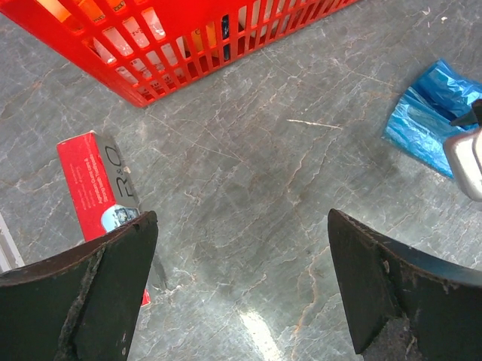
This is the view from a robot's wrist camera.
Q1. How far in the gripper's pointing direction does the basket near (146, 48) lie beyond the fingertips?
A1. I'd say 16.3cm.

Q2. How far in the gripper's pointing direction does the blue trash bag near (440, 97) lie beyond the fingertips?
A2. That'd be 22.1cm.

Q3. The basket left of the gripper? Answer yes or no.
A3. Yes

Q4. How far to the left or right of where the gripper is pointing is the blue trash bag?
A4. 23.7cm to the right.

